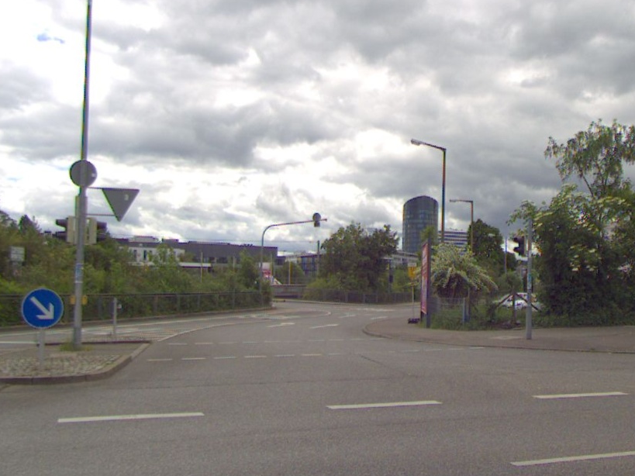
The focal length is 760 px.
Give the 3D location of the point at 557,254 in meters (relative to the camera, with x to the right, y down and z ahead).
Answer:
(7.87, 0.53, 24.39)

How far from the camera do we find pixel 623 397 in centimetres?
971

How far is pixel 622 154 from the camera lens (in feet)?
83.8

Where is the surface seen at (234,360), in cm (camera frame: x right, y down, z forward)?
(-150, 218, 1414)

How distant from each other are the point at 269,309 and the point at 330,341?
24.4 m

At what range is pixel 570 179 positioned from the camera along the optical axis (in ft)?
78.6

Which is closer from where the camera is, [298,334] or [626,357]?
[626,357]

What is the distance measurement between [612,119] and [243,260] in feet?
103

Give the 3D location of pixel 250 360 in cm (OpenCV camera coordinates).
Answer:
(-123, 220, 1421)

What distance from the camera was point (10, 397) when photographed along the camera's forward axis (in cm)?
948

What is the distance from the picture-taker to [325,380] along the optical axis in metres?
11.4

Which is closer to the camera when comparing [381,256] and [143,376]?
[143,376]

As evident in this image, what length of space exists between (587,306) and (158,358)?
15.4 metres

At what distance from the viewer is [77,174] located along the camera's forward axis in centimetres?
1775

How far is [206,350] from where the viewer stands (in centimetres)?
1688

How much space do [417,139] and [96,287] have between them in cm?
1988

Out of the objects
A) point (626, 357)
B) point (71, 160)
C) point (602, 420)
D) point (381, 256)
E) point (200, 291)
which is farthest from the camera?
point (381, 256)

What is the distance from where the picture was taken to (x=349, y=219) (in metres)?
77.9

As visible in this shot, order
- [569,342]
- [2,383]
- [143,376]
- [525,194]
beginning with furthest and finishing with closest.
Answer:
[525,194]
[569,342]
[143,376]
[2,383]

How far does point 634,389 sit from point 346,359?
586 cm

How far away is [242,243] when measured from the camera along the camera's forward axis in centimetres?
5367

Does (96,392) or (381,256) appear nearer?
(96,392)

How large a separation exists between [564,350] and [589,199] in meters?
8.43
